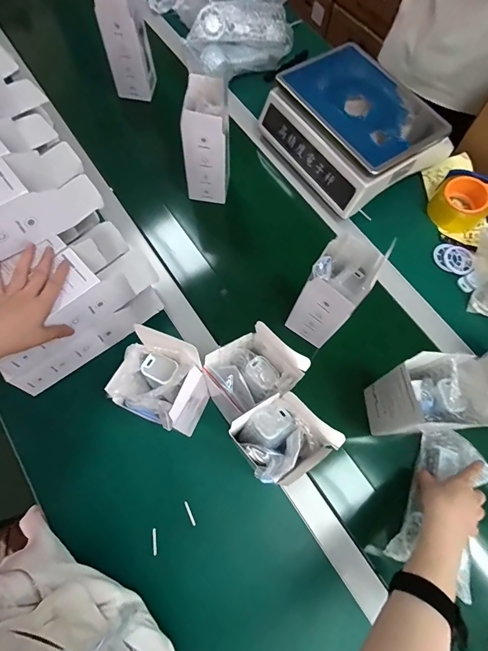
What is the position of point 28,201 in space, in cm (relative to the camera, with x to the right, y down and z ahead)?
(-27.4, -15.7, 45.5)

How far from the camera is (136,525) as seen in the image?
0.52 m

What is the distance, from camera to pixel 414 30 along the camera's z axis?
2.451 feet

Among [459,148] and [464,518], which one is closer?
[464,518]

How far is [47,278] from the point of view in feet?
1.53

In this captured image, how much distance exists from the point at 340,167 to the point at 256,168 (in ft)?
0.81

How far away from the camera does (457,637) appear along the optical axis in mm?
360

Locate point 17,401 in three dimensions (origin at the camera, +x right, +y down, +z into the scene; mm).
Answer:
(-346, 116, 547)

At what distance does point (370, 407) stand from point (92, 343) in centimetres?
43.9

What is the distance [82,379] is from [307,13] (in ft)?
5.49

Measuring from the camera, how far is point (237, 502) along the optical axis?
53.4cm

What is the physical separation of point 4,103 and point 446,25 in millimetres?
827

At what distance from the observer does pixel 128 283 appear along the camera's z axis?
0.52 metres

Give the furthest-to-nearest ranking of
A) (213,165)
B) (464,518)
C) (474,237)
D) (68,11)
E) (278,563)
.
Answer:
(68,11) > (474,237) > (213,165) > (278,563) > (464,518)

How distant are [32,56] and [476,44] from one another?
4.293 feet

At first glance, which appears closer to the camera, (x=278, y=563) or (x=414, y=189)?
(x=278, y=563)

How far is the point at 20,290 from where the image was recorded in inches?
17.49

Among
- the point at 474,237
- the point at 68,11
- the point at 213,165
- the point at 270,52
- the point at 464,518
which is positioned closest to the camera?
the point at 464,518

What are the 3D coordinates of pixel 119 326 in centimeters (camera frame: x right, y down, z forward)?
(-19.8, 0.2, 57.0)

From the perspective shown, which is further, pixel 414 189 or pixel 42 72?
pixel 42 72

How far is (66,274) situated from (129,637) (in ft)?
1.43

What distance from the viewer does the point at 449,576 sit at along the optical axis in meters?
0.38

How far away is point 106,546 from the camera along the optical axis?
0.50 m
